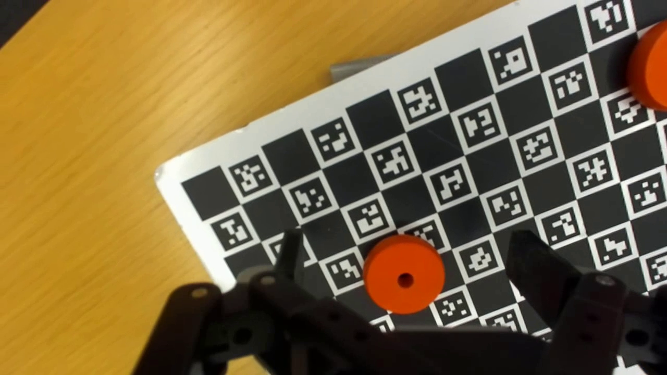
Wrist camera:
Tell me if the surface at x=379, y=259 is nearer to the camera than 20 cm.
Yes.
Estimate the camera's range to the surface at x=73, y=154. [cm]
19.0
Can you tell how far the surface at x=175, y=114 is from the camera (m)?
0.185
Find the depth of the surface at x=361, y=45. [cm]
17.6
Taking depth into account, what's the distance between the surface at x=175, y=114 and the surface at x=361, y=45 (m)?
0.095
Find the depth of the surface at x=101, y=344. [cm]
21.2
